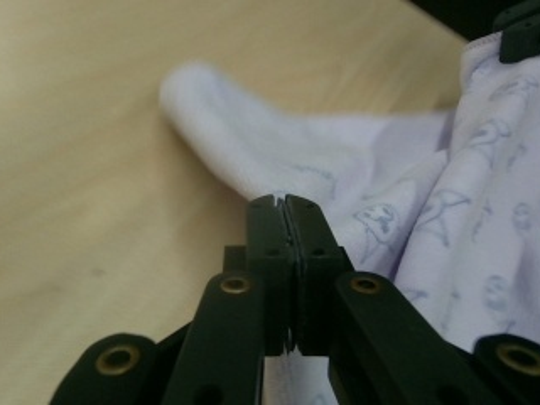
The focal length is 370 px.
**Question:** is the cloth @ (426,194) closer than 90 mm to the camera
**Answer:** No.

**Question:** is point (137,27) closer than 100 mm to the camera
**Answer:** No.

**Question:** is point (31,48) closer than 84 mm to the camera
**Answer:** No.

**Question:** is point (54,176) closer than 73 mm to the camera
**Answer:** No.

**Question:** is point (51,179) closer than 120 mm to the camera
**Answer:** No.

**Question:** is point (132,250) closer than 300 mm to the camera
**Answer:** Yes.

